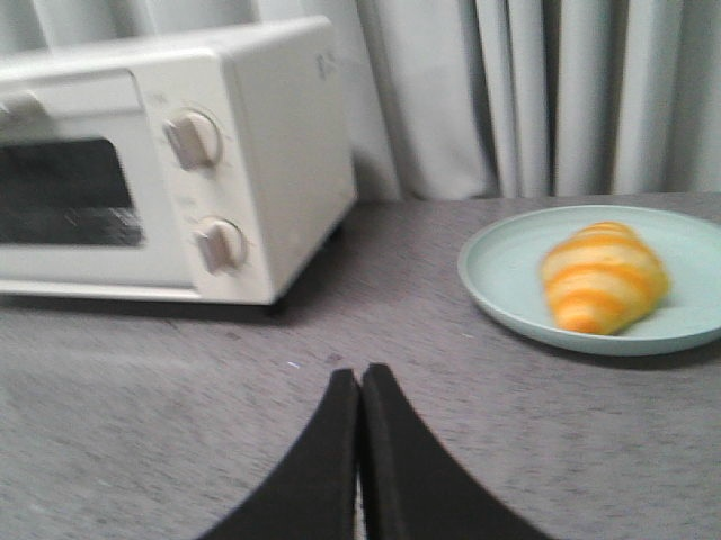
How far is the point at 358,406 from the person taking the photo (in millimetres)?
94

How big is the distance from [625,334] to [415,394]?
0.14m

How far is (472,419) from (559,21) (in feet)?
1.37

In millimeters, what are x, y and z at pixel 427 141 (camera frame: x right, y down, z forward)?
(72, -135, 635)

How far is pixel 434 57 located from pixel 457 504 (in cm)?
57.7

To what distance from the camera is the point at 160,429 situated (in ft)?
1.11

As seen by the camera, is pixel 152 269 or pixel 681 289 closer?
pixel 681 289

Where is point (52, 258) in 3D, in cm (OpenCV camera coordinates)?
(-25.4, 0.0, 45.3)

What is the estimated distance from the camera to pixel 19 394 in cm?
38.5

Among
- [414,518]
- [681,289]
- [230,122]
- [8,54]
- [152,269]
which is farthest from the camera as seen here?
[8,54]

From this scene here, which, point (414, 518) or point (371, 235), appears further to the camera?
point (371, 235)

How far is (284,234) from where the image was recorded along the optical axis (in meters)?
0.41

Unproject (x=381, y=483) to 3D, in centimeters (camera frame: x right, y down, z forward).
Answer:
(0.2, 3.0, 7.3)

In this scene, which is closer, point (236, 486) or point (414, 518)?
point (414, 518)

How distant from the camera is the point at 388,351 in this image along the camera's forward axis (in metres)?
0.38

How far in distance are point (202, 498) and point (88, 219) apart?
0.24 m

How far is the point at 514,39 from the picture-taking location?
1.778 feet

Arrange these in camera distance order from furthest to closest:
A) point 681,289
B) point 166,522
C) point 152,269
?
1. point 152,269
2. point 681,289
3. point 166,522

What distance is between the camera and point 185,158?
1.135ft

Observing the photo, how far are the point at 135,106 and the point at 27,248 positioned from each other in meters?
0.18

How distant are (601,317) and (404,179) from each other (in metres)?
0.37

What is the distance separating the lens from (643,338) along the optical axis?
12.24 inches

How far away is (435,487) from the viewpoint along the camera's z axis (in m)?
0.07
